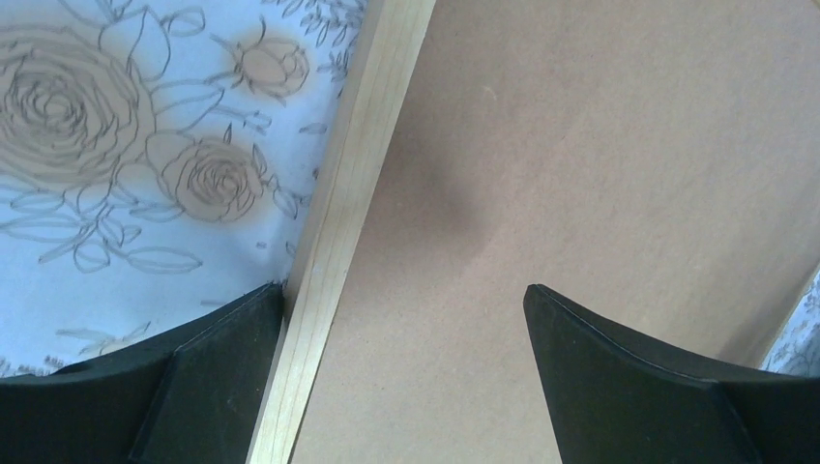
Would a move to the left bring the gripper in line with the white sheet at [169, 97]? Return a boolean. True
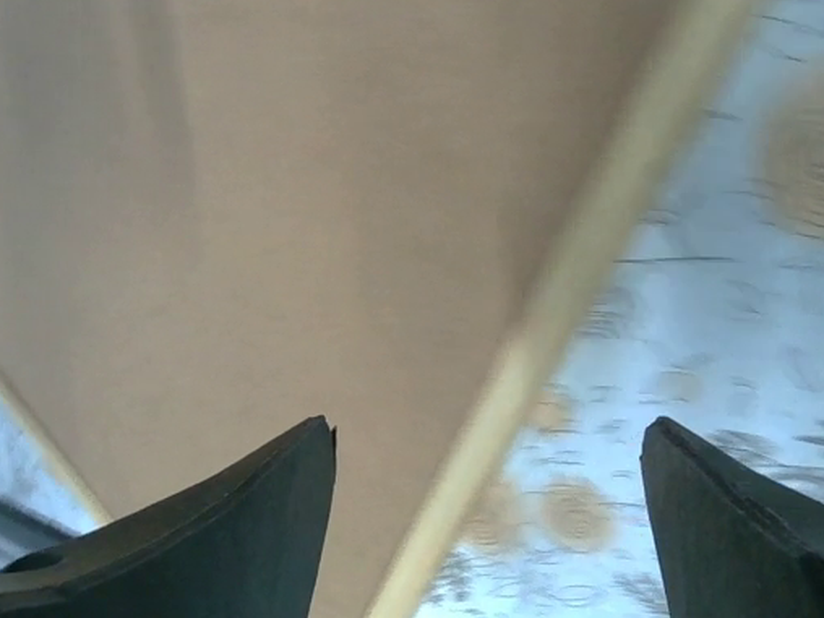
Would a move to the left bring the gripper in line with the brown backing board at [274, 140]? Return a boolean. True
